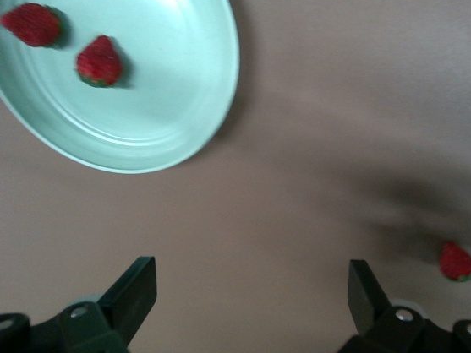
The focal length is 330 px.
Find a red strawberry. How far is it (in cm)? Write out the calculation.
Location: (32, 23)
Edge pixels: (20, 39), (46, 6)
Size in the image = √((46 - 20)² + (39 - 6)²) = 42 px
Real size ≈ 3.1 cm
Depth = focal length · real size / size in the image = 330 · 3.1 / 42 = 24.4 cm
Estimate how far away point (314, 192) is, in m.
0.302
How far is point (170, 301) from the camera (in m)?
0.371
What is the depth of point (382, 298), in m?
0.117
